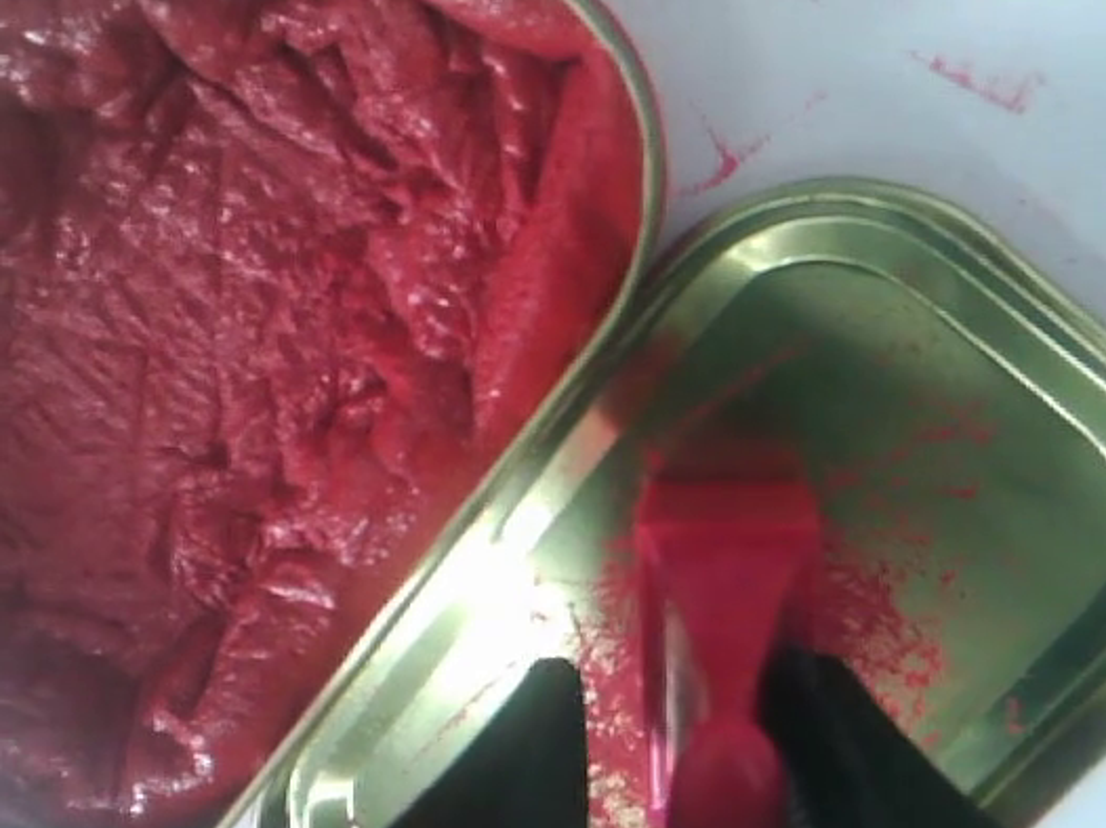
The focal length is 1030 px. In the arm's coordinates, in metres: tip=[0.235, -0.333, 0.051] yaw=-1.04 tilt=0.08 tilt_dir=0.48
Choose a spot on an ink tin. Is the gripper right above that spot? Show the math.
Ink tin: at (642, 169)
Going straight down, the gripper lands at: (684, 731)
Offset right in the image ≈ -0.004 m
Offset up in the image ≈ 0.063 m
Image right, in the arm's axes = (cos(yaw), sin(yaw)) = (cos(-1.04), sin(-1.04)) = (0.506, -0.862)
Image up, in the arm's axes = (-sin(yaw), cos(yaw)) = (0.862, 0.506)
Move = offset right × image right + offset up × image up = -0.004 × (0.506, -0.862) + 0.063 × (0.862, 0.506) = (0.052, 0.035) m
Target = tip + move = (0.235, -0.333) + (0.052, 0.035) = (0.287, -0.298) m
Distance to move = √(0.052² + 0.035²) = 0.063 m
Lined up (within 0.02 m)? 0.063 ≥ 0.02, so no
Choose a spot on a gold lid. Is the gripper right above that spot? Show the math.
Gold lid: at (1052, 482)
Going straight down, the gripper lands at: (684, 731)
Offset right in the image ≈ 0.049 m
Offset up in the image ≈ 0.024 m
Image right, in the arm's axes = (cos(yaw), sin(yaw)) = (cos(-1.04), sin(-1.04)) = (0.506, -0.862)
Image up, in the arm's axes = (-sin(yaw), cos(yaw)) = (0.862, 0.506)
Move = offset right × image right + offset up × image up = 0.049 × (0.506, -0.862) + 0.024 × (0.862, 0.506) = (0.045, -0.030) m
Target = tip + move = (0.235, -0.333) + (0.045, -0.030) = (0.280, -0.363) m
Distance to move = √(0.045² + (-0.030)²) = 0.054 m
Lined up (within 0.02 m)? 0.054 ≥ 0.02, so no
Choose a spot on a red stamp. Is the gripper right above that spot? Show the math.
Red stamp: at (720, 608)
Going straight down, the gripper lands at: (684, 731)
Offset right in the image ≈ 0.004 m
Offset up in the image ≈ 0.019 m
Image right, in the arm's axes = (cos(yaw), sin(yaw)) = (cos(-1.04), sin(-1.04)) = (0.506, -0.862)
Image up, in the arm's axes = (-sin(yaw), cos(yaw)) = (0.862, 0.506)
Move = offset right × image right + offset up × image up = 0.004 × (0.506, -0.862) + 0.019 × (0.862, 0.506) = (0.018, 0.006) m
Target = tip + move = (0.235, -0.333) + (0.018, 0.006) = (0.253, -0.327) m
Distance to move = √(0.018² + 0.006²) = 0.019 m
Lined up (within 0.02 m)? 0.019 < 0.02, so yes
